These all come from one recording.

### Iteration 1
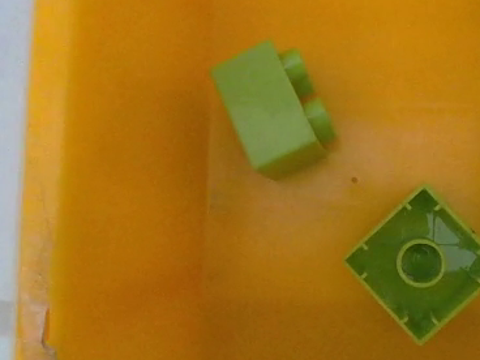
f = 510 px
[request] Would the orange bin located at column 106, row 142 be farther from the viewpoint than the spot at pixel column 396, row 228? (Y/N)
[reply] N
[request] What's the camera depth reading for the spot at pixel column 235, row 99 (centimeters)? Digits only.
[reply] 14.0
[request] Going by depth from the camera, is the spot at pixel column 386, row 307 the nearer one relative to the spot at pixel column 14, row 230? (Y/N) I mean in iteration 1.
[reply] N

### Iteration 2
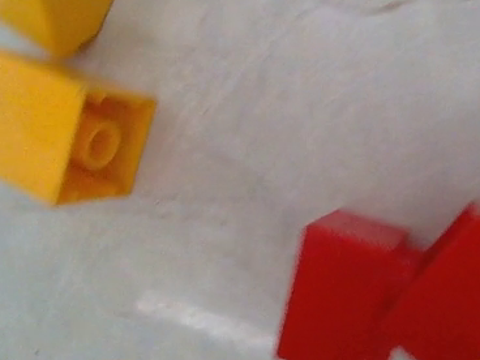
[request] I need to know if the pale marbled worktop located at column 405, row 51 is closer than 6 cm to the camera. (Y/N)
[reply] N
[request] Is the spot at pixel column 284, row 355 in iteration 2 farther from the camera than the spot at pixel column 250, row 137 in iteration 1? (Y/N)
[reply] N

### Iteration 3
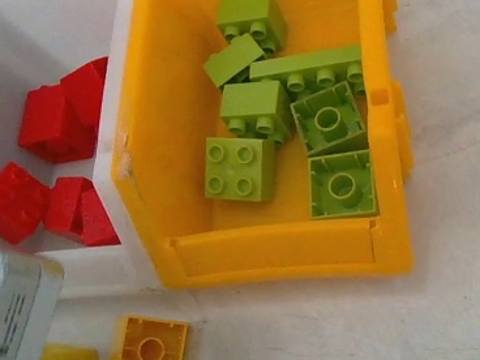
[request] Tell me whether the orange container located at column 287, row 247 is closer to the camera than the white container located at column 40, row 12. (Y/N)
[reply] Y
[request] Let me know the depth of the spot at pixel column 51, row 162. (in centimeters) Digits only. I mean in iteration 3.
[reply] 33.8
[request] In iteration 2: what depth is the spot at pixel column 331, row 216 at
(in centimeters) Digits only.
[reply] 12.8
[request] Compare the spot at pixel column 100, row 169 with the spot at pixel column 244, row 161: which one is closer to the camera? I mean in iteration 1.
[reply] spot at pixel column 100, row 169
